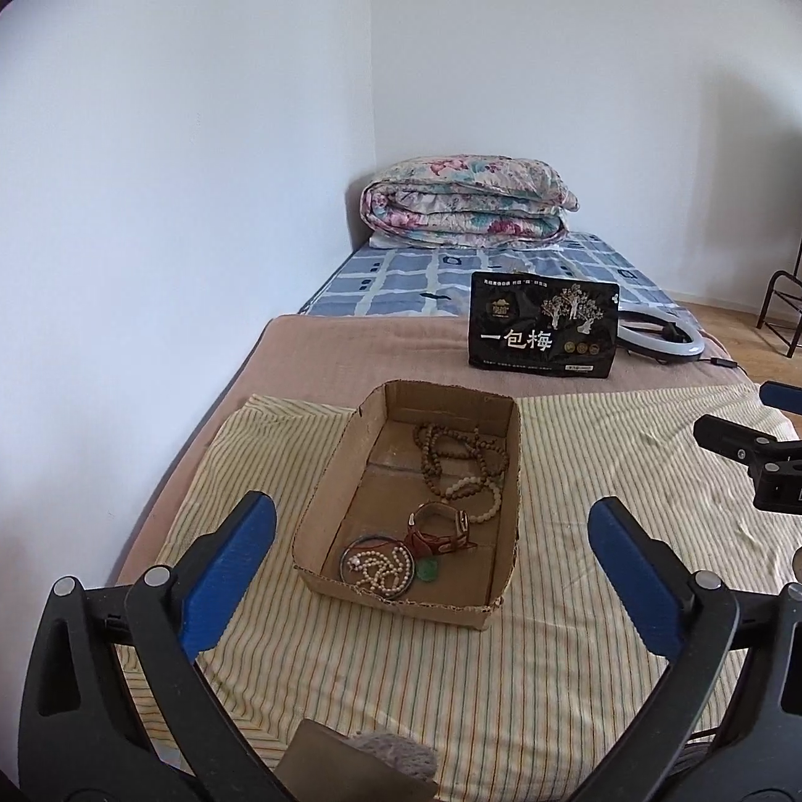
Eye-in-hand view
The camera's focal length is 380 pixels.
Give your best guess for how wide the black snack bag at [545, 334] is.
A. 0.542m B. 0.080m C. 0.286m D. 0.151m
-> D
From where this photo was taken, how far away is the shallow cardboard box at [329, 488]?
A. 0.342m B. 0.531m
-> A
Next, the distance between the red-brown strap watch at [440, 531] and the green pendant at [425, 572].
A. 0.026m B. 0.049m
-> B
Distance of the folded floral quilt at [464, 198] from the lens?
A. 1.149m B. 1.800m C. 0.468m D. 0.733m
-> A
